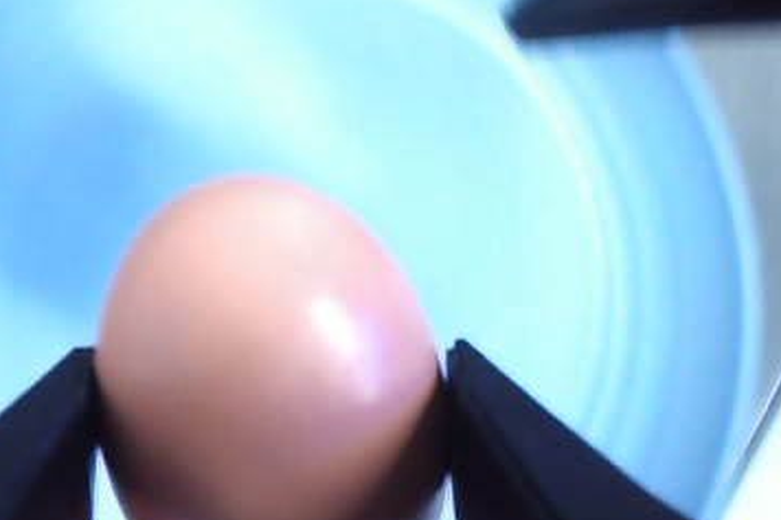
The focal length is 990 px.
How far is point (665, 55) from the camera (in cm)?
29.8
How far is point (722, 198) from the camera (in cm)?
29.9
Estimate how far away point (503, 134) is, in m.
0.29
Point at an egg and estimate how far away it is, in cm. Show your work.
Pixel: (266, 360)
Edge pixels: (104, 426), (440, 394)
Apparent size = sqrt((440 - 104)^2 + (426 - 394)^2) = 338 px
Real size ≈ 3.7 cm
Depth = focal length * real size / apparent size = 990 * 3.7 / 338 = 10.8 cm
